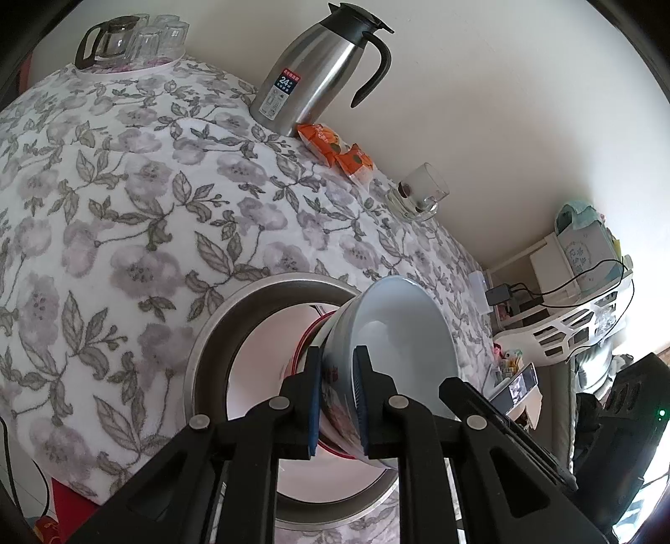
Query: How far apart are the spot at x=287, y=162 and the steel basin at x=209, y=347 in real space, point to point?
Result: About 30.9 cm, straight-line.
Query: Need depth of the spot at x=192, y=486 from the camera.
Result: The depth is 4.1 cm.
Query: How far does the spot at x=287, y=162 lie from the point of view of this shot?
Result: Close to 36.2 cm.
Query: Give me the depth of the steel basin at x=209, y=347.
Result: Roughly 16.3 cm.
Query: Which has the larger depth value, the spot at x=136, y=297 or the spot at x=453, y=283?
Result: The spot at x=453, y=283 is deeper.
